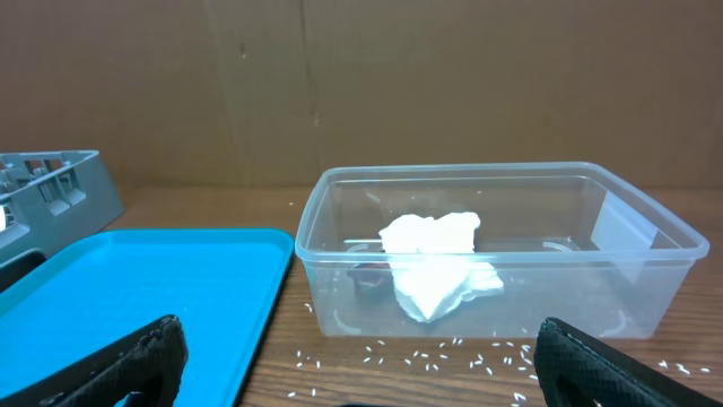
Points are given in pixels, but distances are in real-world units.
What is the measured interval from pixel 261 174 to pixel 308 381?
436 millimetres

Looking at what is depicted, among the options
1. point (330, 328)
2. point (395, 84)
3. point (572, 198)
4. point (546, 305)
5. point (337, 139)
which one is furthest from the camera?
point (337, 139)

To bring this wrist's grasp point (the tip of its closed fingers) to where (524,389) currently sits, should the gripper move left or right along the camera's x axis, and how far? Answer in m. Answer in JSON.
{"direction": "right", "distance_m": 0.129}

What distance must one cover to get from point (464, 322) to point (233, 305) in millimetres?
232

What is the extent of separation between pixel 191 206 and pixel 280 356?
0.382m

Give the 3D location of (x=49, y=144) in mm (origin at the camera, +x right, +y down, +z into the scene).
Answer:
(-592, -111, 694)

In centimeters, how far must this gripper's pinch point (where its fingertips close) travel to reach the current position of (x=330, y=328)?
25.2

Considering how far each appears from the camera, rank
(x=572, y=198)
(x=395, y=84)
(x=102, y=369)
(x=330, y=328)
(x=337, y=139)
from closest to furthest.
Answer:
(x=102, y=369), (x=330, y=328), (x=572, y=198), (x=395, y=84), (x=337, y=139)

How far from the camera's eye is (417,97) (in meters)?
0.566

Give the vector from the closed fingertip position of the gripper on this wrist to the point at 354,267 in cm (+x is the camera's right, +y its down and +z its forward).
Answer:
(-0.3, 1.6, 19.2)

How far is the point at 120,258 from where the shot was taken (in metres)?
0.471

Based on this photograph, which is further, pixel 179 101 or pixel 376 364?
pixel 179 101

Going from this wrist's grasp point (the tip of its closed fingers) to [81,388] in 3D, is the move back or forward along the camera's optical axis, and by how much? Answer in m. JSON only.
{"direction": "back", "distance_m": 0.034}

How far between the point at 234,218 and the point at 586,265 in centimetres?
46.7

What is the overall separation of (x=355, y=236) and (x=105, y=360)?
0.411 m

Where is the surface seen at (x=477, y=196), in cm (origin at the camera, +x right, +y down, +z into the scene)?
(14.5, -0.7, 44.6)

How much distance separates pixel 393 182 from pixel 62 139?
65.6 cm

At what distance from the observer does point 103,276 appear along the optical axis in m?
0.437

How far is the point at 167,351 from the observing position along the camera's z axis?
87 mm

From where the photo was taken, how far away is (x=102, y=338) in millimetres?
346

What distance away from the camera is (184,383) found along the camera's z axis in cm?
29.8

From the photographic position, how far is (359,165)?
63.0 cm

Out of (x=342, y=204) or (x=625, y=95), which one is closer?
(x=342, y=204)

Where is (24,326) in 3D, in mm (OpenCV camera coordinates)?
(-338, 126, 368)

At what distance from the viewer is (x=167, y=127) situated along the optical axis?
64.4cm

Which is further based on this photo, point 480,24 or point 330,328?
point 480,24

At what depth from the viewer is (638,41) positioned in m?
0.495
